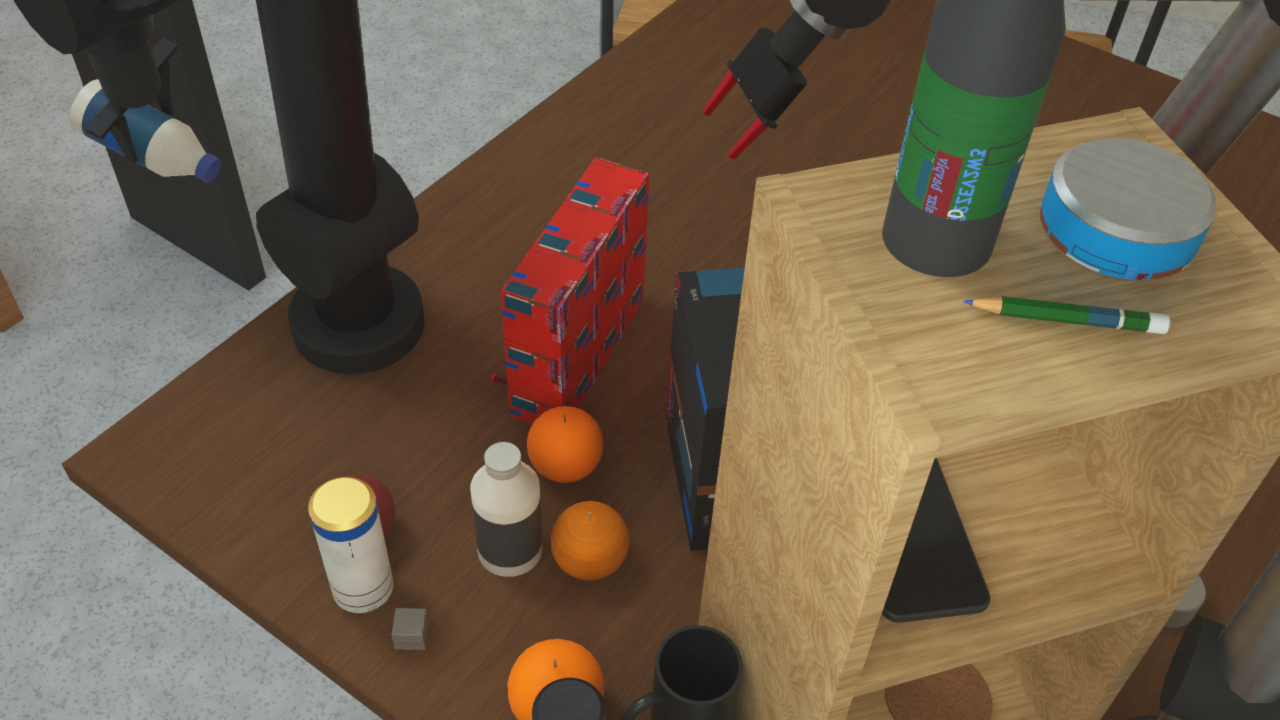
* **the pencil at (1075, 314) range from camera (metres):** 0.629
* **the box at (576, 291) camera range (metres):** 1.114
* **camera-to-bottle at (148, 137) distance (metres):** 1.331
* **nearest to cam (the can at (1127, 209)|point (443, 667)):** can at (1127, 209)
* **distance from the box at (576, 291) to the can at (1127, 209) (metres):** 0.564
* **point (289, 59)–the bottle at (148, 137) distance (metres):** 0.408
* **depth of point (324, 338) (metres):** 1.247
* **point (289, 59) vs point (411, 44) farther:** point (411, 44)
